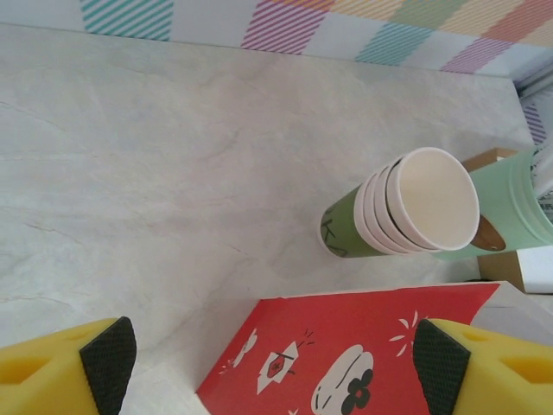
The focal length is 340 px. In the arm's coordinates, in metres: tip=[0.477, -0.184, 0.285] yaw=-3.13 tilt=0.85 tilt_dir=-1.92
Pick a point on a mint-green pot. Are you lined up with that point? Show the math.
Mint-green pot: at (510, 212)
Going straight down, the gripper lands at: (169, 328)
Error right in the image ≈ 0.313 m
Error up in the image ≈ 0.110 m
Image right, in the arm's axes = (cos(yaw), sin(yaw)) = (cos(-3.13), sin(-3.13)) = (-1.000, -0.012)
Image up, in the arm's axes = (-sin(yaw), cos(yaw)) = (0.012, -1.000)
Move = error right × image right + error up × image up = 0.313 × (-1.000, -0.012) + 0.110 × (0.012, -1.000) = (-0.312, -0.114) m
New position = tip + move = (0.477, -0.184) + (-0.312, -0.114) = (0.165, -0.298) m
Distance to move = √((-0.312)² + (-0.114)²) = 0.332 m
Lined up (within 0.02 m)? 0.332 ≥ 0.02, so no
